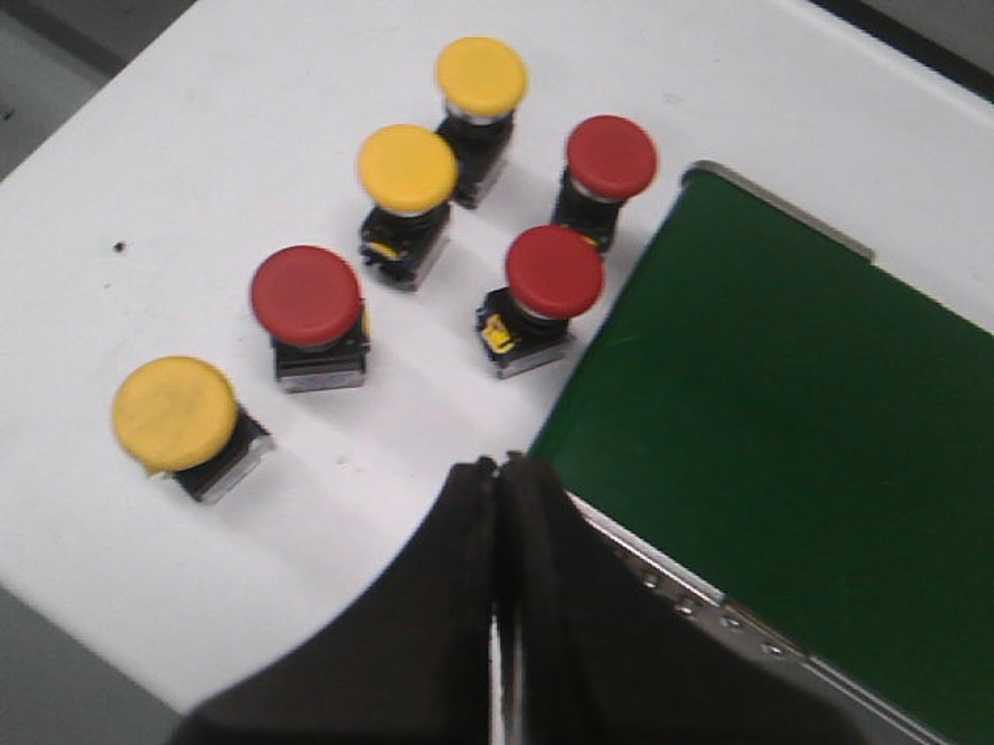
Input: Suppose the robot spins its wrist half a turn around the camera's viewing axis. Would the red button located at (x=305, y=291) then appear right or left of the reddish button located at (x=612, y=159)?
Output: right
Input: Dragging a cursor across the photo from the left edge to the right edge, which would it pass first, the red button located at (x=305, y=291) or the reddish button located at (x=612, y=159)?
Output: the red button
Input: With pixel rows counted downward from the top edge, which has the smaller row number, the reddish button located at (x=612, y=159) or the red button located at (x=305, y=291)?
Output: the reddish button
